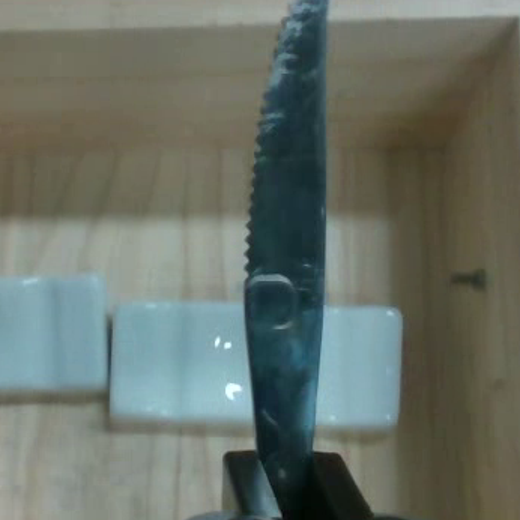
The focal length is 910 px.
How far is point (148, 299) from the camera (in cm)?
36.9
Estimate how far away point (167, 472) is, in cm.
35.2
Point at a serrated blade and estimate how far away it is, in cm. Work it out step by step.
Pixel: (289, 191)
Opposite edges: (247, 262), (324, 264)
Apparent size = √((324 − 247)² + (264 − 262)²) = 77 px
True size ≈ 1.4 cm
Distance = focal length × true size ÷ apparent size = 910 × 1.4 ÷ 77 = 16.5 cm
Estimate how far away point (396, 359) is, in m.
0.336
